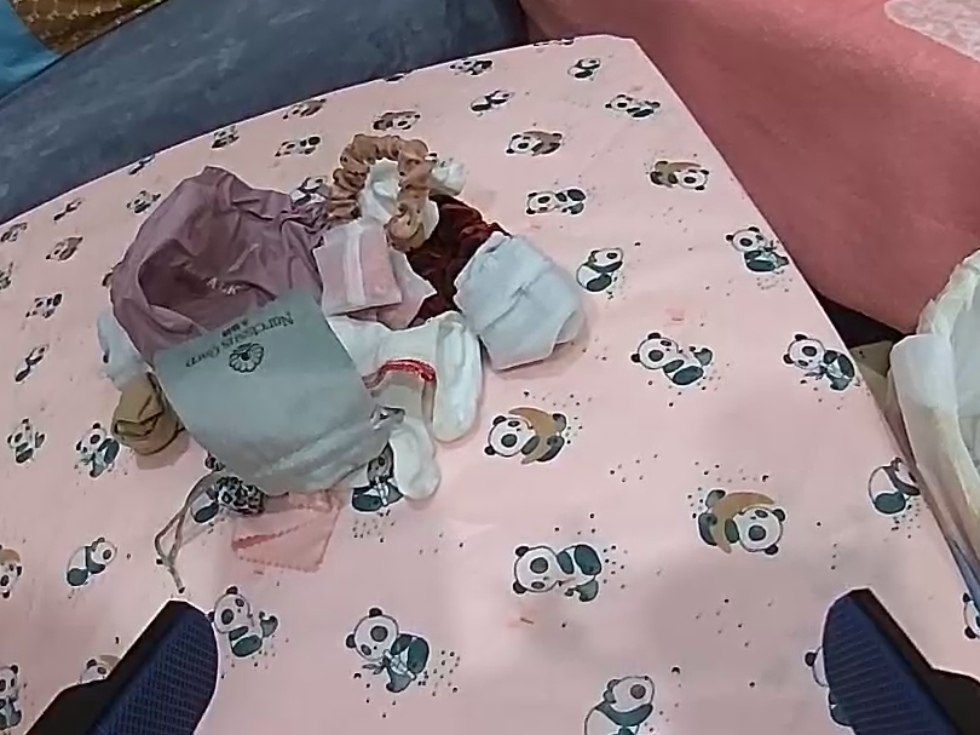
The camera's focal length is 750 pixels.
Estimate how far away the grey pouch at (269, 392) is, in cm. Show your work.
Actual span ≈ 7.9 cm
Endpoints: (224, 327), (334, 484)
Apparent span = sqrt((334 - 224)^2 + (484 - 327)^2) = 192 px
Distance from the camera = focal length * actual span / apparent span = 750 * 7.9 / 192 = 30.9 cm
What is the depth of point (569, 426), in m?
0.324
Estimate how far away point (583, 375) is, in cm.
34.0
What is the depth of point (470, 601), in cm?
28.2
